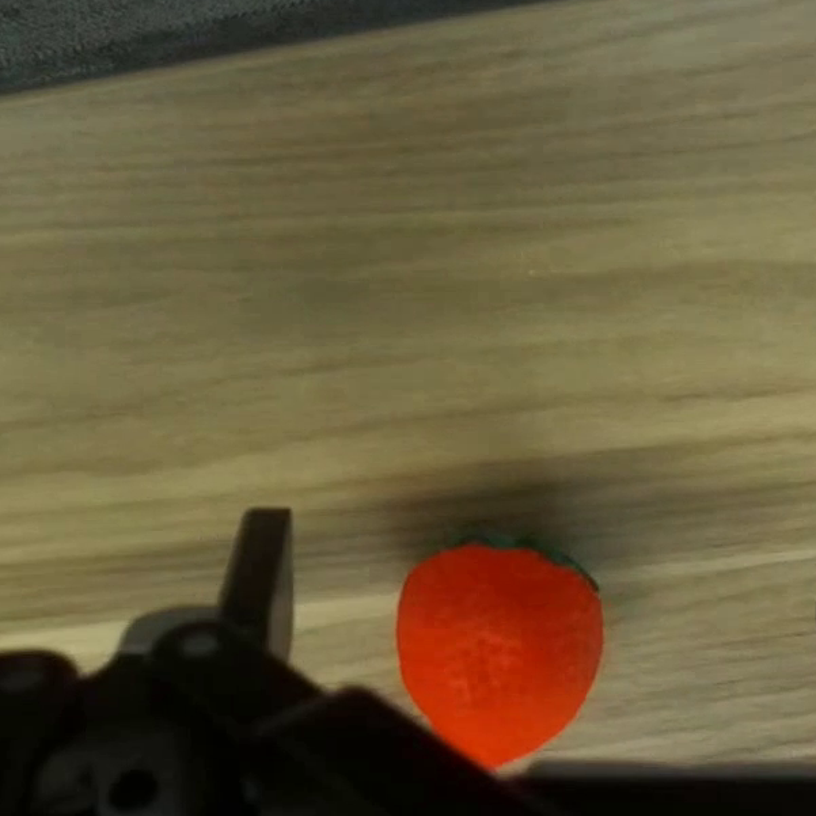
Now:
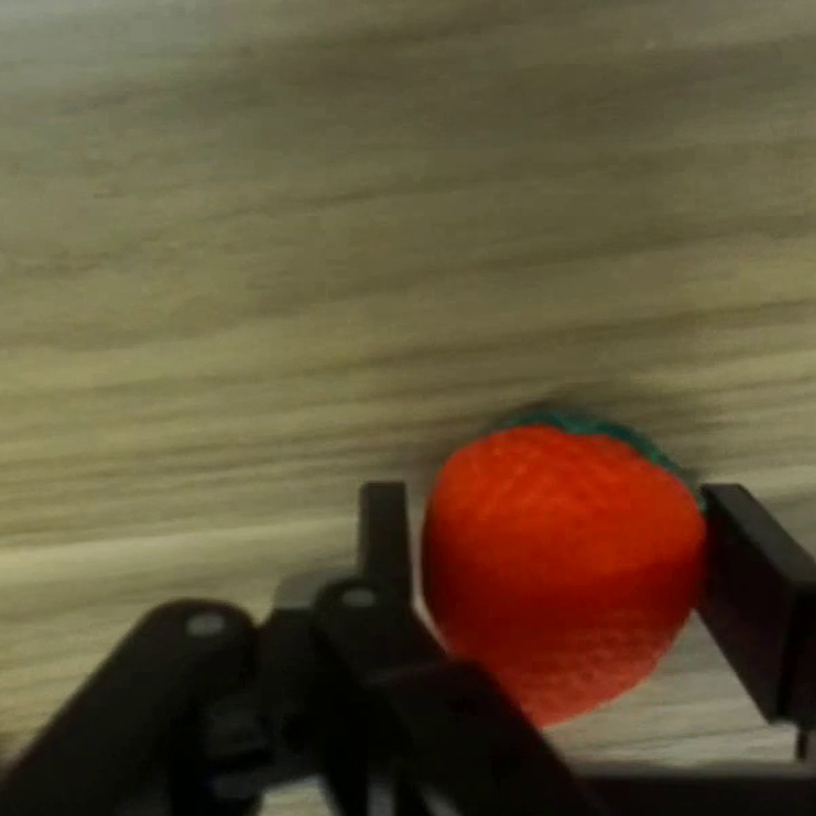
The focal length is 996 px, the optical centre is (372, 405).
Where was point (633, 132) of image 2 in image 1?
[524, 329]
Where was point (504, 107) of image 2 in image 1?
[433, 310]
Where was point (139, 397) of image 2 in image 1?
[149, 511]
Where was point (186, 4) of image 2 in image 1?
[204, 233]
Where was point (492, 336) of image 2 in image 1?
[422, 468]
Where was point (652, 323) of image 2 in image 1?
[540, 461]
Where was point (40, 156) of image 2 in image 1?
[85, 334]
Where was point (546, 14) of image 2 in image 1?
[463, 249]
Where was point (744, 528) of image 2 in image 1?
on the gripper
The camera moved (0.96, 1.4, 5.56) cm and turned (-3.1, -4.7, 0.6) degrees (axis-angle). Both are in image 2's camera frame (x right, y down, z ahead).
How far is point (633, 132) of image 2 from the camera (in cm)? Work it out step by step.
Same point in image 1: (524, 329)
Lens distortion: small
With the camera's turn undone = (524, 329) rotated by (3.1, 4.7, -0.6) degrees = (609, 271)
Shift in y = 271 − 132 = 139 px
Pixels from centre = 271 − 405 = -134 px
Depth = (focal length × move down − pixels from centre × move ahead) ÷ shift = (996 × 1.4 − (-134) × 5.56) ÷ 139 = (1394.4 − (-745.04)) ÷ 139 = 2139.44 ÷ 139 = 15.4 cm
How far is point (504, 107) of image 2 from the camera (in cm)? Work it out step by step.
Same point in image 1: (433, 310)
Lens distortion: small
With the camera's turn undone = (433, 310) rotated by (3.1, 4.7, -0.6) degrees = (515, 253)
Shift in y = 253 − 107 = 146 px
Pixels from centre = 253 − 405 = -152 px
Depth = (focal length × move down − pixels from centre × move ahead) ÷ shift = (996 × 1.4 − (-152) × 5.56) ÷ 146 = (1394.4 − (-845.12)) ÷ 146 = 2239.52 ÷ 146 = 15.3 cm
